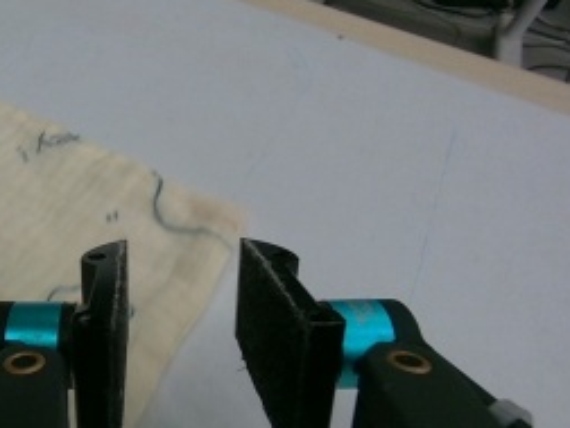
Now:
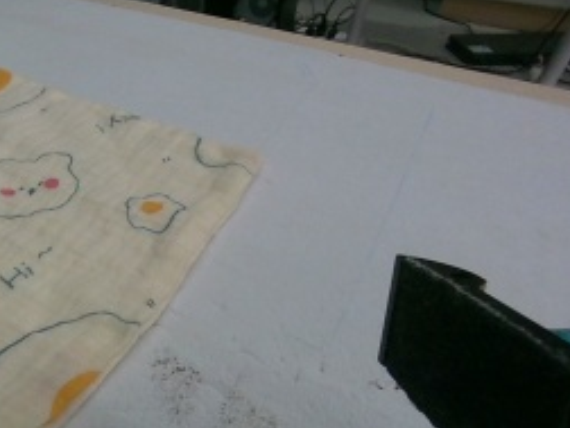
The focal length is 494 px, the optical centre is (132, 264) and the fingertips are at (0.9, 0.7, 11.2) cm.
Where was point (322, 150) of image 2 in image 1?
[321, 198]
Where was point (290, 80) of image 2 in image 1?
[278, 76]
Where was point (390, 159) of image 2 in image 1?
[406, 211]
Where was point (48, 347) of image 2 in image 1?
out of view
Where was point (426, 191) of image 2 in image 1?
[453, 266]
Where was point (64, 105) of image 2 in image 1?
out of view
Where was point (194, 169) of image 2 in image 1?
[150, 236]
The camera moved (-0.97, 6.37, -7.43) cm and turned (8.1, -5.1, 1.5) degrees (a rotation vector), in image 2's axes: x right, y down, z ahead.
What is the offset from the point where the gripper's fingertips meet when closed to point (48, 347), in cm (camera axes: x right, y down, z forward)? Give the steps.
Same point in image 1: out of view, so can't triangulate
Estimated depth ≈ 17.9 cm
Right of the camera = (x - centre x) × depth / focal length = (48 - 132) × 17.9 / 494 = -3.0 cm
Down from the camera = (y - centre y) × depth / focal length = (347 - 264) × 17.9 / 494 = 3.0 cm
Offset = (right, down, depth) - fingertips = (-3.0, 3.0, 17.9) - (0.9, 0.7, 11.2) = (-3.9, 2.3, 6.7) cm
Between the fingers? no
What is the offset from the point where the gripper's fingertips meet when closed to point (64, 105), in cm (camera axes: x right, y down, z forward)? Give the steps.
Same point in image 1: out of view, so can't triangulate
Estimated depth ≈ 30.5 cm
Right of the camera = (x - centre x) × depth / focal length = (64 - 132) × 30.5 / 494 = -4.2 cm
Down from the camera = (y - centre y) × depth / focal length = (105 - 264) × 30.5 / 494 = -9.8 cm
Offset = (right, down, depth) - fingertips = (-4.2, -9.8, 30.5) - (0.9, 0.7, 11.2) = (-5.1, -10.5, 19.3) cm
Between the fingers? no
